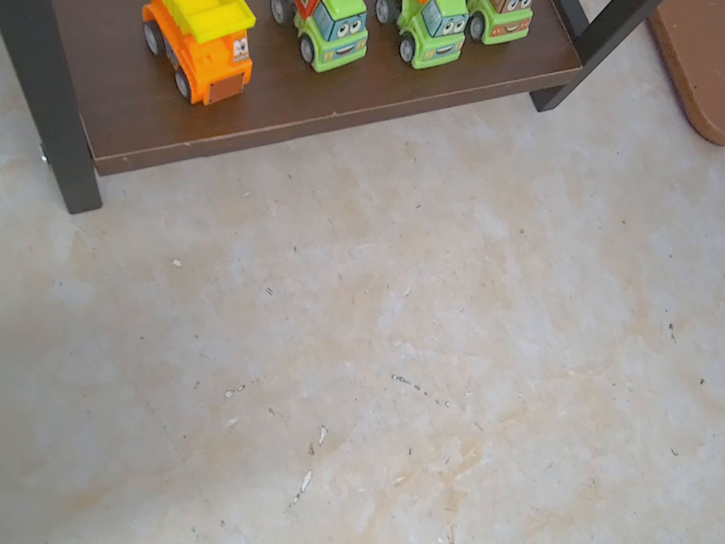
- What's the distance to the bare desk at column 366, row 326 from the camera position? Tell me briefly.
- The depth is 10.4 inches.
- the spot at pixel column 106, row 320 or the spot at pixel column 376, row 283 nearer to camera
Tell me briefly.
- the spot at pixel column 106, row 320
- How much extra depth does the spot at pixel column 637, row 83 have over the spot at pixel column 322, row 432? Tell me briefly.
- The spot at pixel column 637, row 83 is farther by 6.4 inches.
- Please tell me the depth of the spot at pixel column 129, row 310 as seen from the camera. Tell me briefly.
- The spot at pixel column 129, row 310 sits about 8.8 inches away.
